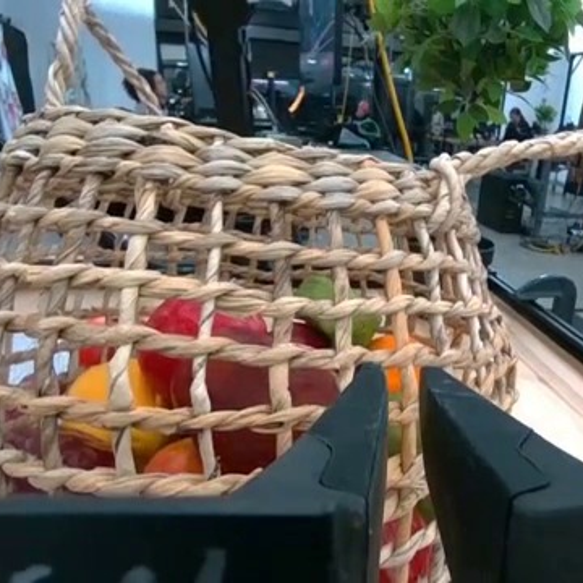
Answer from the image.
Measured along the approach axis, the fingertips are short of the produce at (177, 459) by 4.8 centimetres.
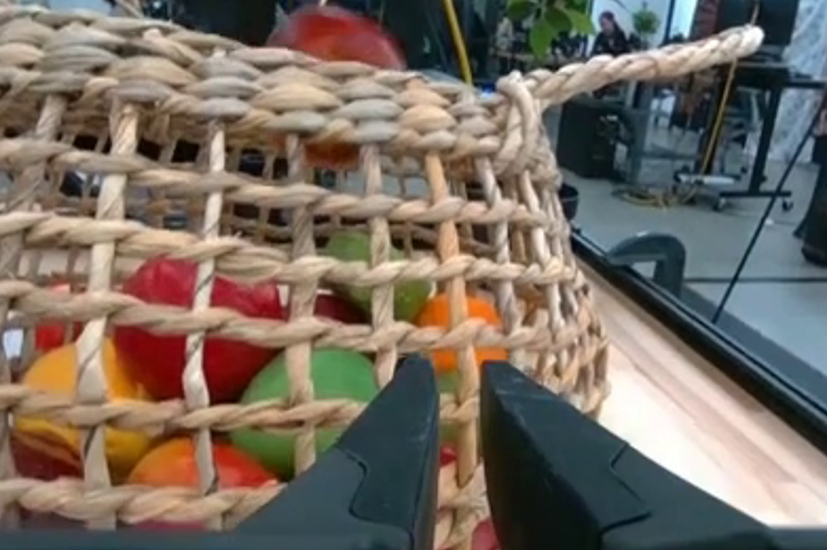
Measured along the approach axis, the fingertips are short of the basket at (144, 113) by 9.8 centimetres.
